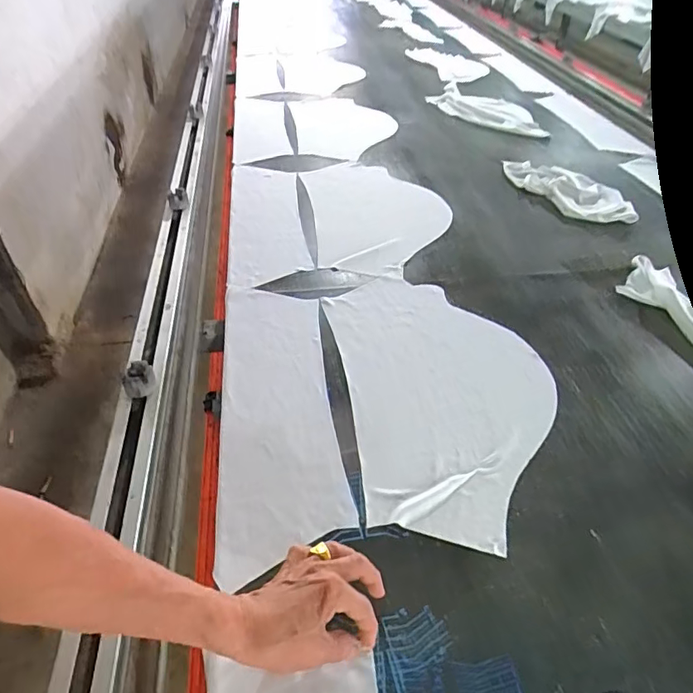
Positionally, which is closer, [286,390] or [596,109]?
[286,390]

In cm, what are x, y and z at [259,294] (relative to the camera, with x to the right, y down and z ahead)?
(-14.5, -8.6, 83.5)

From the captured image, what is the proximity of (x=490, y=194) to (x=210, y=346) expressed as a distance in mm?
800

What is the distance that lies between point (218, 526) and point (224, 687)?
6.07 inches

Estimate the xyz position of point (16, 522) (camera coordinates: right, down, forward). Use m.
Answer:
(-0.214, 0.114, 0.324)

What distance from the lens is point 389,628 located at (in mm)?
463

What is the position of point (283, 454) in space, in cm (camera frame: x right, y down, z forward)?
(-7.7, 13.2, 61.0)

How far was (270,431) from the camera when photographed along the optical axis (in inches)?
25.18

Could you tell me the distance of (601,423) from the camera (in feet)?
2.200

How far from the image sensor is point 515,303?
0.858m

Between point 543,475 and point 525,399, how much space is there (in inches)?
4.71

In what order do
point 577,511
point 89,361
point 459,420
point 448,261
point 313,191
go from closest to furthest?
point 577,511
point 459,420
point 448,261
point 313,191
point 89,361

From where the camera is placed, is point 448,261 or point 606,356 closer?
point 606,356

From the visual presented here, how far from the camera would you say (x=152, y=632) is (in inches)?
14.13

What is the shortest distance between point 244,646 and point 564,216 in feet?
3.545

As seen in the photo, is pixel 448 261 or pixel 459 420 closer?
pixel 459 420

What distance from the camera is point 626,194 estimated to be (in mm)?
1162

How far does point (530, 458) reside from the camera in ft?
1.996

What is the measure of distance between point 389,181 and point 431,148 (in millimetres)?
315

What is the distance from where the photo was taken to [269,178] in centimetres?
117.3

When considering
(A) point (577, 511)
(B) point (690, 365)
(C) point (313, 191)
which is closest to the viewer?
(A) point (577, 511)

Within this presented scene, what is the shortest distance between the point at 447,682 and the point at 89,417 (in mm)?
1477

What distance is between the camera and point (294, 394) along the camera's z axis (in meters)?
0.685
